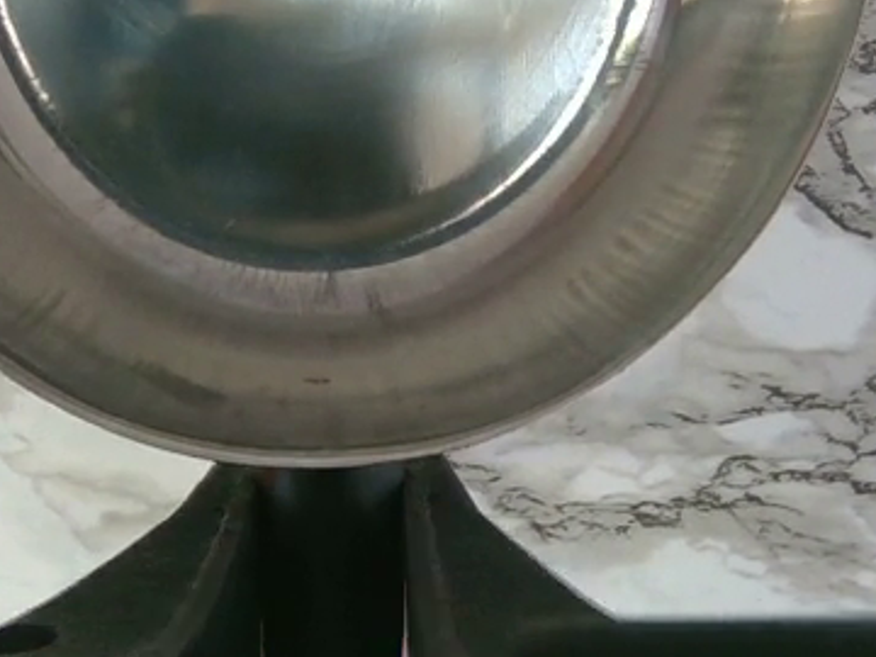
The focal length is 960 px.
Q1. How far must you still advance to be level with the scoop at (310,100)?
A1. 1.3 in

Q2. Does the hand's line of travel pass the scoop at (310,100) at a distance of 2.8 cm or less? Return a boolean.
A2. false

